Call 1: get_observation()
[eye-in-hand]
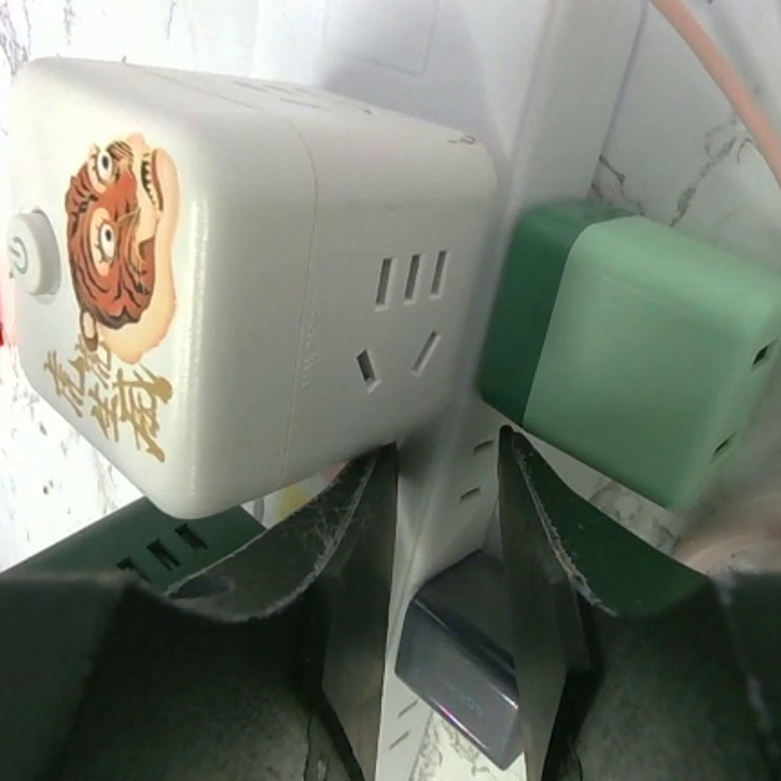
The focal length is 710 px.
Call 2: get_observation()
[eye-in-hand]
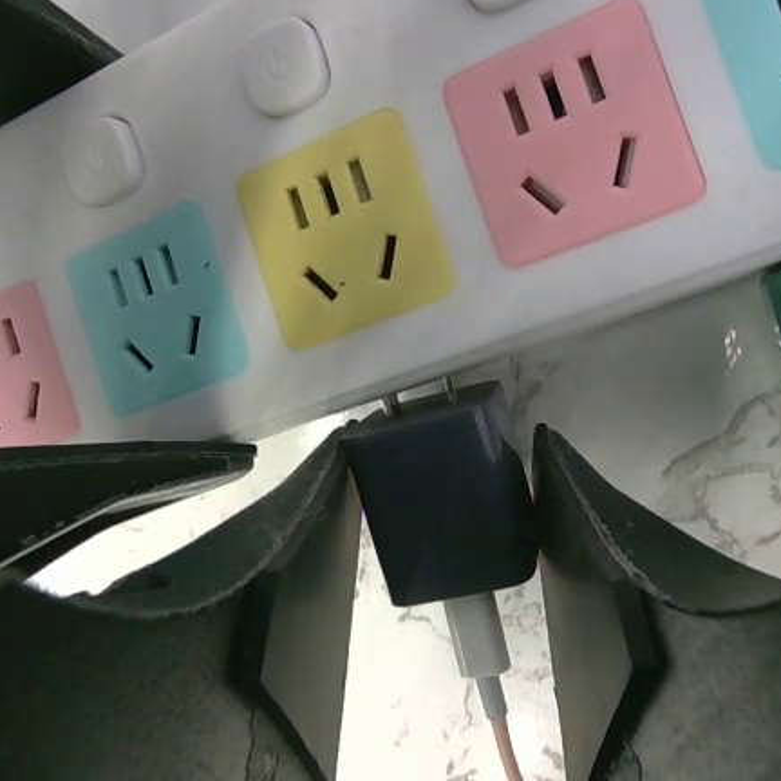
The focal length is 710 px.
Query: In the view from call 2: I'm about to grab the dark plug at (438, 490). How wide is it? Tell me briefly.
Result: 2.9 centimetres, roughly.
